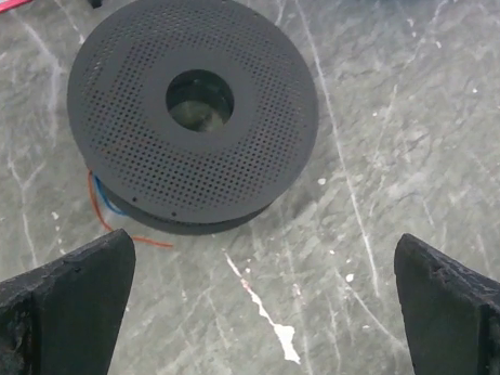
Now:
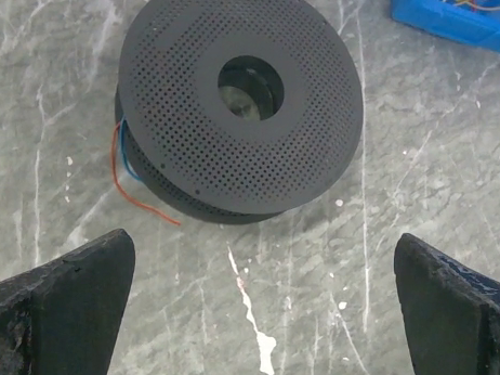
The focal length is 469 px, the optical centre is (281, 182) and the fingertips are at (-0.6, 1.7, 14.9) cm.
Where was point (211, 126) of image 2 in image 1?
[170, 148]
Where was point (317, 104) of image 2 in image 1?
[268, 96]
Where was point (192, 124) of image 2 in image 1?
[152, 152]
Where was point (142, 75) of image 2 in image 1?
[92, 120]
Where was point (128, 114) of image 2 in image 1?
[88, 160]
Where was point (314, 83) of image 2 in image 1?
[260, 77]
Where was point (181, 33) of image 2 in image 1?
[118, 68]
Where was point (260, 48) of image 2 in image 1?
[199, 59]
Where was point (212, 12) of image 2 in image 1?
[143, 39]
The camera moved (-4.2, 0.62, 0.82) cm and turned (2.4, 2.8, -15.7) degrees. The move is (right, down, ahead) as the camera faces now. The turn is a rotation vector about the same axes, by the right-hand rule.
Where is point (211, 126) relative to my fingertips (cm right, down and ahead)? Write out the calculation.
Same point in image 1: (170, 148)
Lens distortion: small
Without the rotation = (170, 148) rotated by (-2.4, -2.8, 15.7) degrees = (157, 135)
Shift in x = 157 - 211 = -54 px
Pixels from centre = 157 - 281 = -124 px
Depth = (focal length · move right - pixels from centre · move ahead) / shift = (469 · (-4.2) - (-124) · 0.82) / (-54) = (-1969.8 - (-101.68)) / (-54) = -1868.12 / (-54) = 34.6 cm
Right of the camera = (x - centre x) · depth / focal length = (211 - 281) · 34.6 / 469 = -5.2 cm
Down from the camera = (y - centre y) · depth / focal length = (126 - 182) · 34.6 / 469 = -4.1 cm
Offset = (right, down, depth) - fingertips = (-5.2, -4.1, 34.6) - (-0.6, 1.7, 14.9) = (-4.6, -5.8, 19.7) cm
Between the fingers? no
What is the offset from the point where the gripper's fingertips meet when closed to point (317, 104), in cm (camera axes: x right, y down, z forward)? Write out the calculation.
Same point in image 1: (268, 96)
Lens distortion: small
Without the rotation = (268, 96) rotated by (-2.4, -2.8, 15.7) degrees = (266, 112)
Shift in x = 266 - 317 = -51 px
Pixels from centre = 266 - 281 = -15 px
Depth = (focal length · move right - pixels from centre · move ahead) / shift = (469 · (-4.2) - (-15) · 0.82) / (-51) = (-1969.8 - (-12.3)) / (-51) = -1957.5 / (-51) = 38.4 cm
Right of the camera = (x - centre x) · depth / focal length = (317 - 281) · 38.4 / 469 = 2.9 cm
Down from the camera = (y - centre y) · depth / focal length = (104 - 182) · 38.4 / 469 = -6.4 cm
Offset = (right, down, depth) - fingertips = (2.9, -6.4, 38.4) - (-0.6, 1.7, 14.9) = (3.5, -8.1, 23.5) cm
Between the fingers? no
